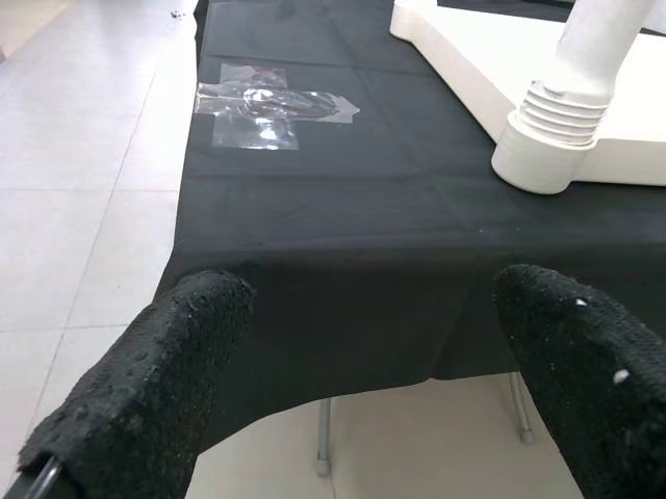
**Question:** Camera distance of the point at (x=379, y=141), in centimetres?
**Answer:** 31.3

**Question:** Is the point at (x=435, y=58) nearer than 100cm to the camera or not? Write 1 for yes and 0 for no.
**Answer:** 1

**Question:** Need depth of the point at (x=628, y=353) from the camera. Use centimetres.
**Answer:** 6.4

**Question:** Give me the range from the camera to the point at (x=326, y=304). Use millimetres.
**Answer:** 229

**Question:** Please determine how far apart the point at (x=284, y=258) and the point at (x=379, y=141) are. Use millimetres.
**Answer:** 144

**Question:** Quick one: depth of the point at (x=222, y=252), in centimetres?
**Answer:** 20.7

